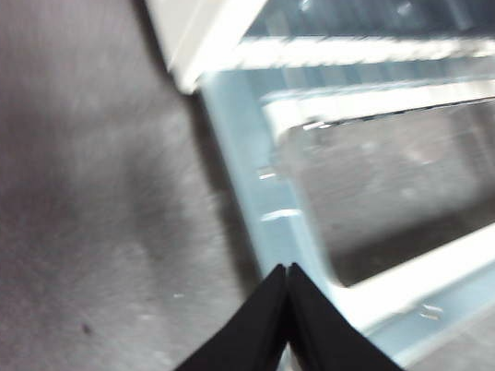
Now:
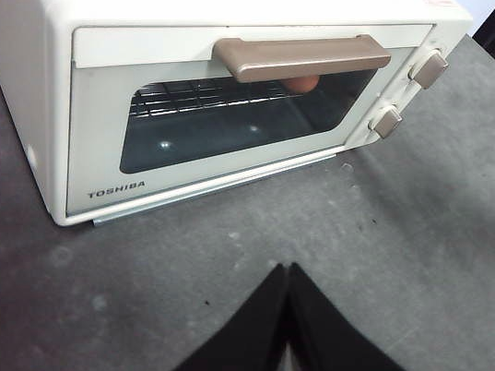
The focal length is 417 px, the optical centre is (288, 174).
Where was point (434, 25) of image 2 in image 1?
out of view
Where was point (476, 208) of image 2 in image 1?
out of view
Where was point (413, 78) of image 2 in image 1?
out of view
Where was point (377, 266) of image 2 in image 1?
out of view
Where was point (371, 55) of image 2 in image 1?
out of view
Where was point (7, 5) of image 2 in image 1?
out of view
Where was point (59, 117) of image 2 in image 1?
out of view
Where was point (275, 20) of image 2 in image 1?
out of view
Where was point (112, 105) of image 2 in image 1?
out of view
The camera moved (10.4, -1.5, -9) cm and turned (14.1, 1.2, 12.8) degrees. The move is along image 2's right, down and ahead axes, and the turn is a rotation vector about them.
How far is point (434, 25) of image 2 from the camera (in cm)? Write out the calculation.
In image 1: out of view, so can't triangulate
Depth by eye ≈ 36.3 cm
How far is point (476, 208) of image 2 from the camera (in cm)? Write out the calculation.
In image 1: out of view, so can't triangulate
Depth by eye ≈ 57.2 cm
